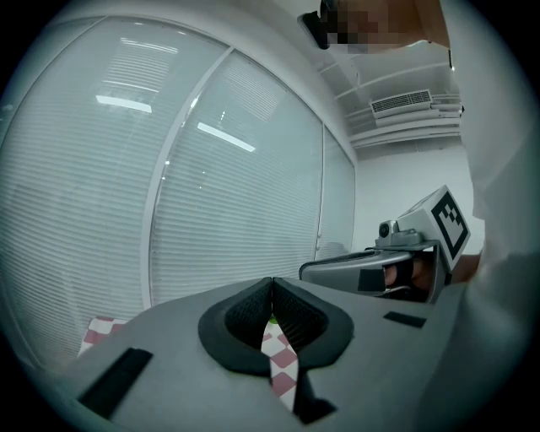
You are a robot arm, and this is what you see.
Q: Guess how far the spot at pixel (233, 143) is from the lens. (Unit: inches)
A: about 22.4 in
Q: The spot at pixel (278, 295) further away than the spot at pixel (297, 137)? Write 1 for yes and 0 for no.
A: 0
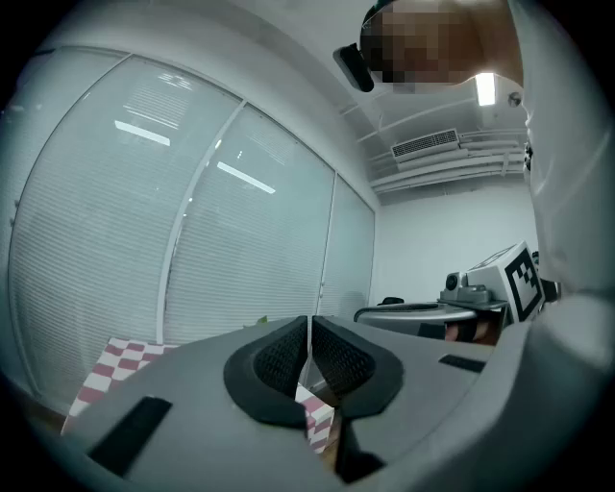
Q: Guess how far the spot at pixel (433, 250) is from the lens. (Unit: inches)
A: about 62.7 in
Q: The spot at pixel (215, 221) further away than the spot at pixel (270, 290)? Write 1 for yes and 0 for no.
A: 0
